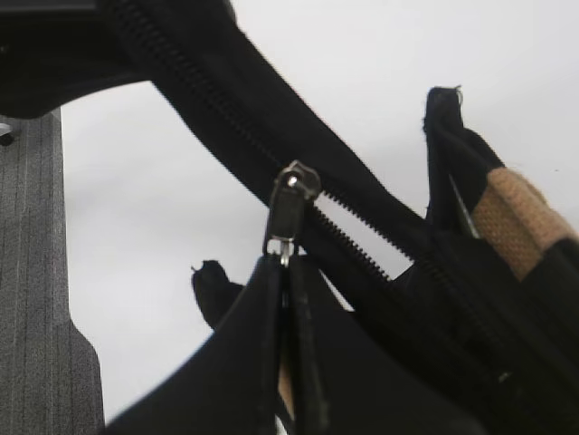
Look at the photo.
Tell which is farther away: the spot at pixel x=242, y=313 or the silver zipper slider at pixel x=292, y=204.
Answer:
The silver zipper slider at pixel x=292, y=204.
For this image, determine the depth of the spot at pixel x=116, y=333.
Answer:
Approximately 358 mm.
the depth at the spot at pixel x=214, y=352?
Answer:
Approximately 76 mm.
